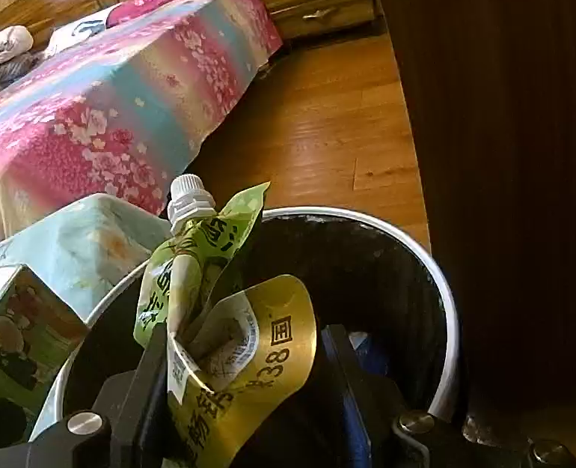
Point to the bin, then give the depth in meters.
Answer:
(448, 324), 0.184 meters

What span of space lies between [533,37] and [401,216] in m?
0.788

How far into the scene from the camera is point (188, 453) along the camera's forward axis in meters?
0.086

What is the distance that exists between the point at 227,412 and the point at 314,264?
208 millimetres

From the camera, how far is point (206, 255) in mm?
130

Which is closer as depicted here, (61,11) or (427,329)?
(427,329)

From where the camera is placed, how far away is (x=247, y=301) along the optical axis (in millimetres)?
111

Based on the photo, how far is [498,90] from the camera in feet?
1.040

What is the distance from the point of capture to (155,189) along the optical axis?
1.040m

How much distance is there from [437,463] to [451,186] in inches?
13.53

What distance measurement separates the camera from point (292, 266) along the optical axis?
11.52 inches

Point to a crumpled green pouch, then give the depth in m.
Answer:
(227, 340), 0.102 m

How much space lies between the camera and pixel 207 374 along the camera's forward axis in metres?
0.092

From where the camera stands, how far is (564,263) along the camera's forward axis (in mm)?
401

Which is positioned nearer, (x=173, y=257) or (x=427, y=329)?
(x=173, y=257)

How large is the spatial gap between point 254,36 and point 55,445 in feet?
6.563

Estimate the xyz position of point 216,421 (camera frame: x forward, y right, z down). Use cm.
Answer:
(8.2, -1.3, 3.5)

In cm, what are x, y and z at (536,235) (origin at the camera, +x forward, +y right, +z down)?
(39.0, 23.2, 0.3)

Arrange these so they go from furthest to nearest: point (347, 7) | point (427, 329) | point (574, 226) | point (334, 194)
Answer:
point (347, 7)
point (334, 194)
point (574, 226)
point (427, 329)
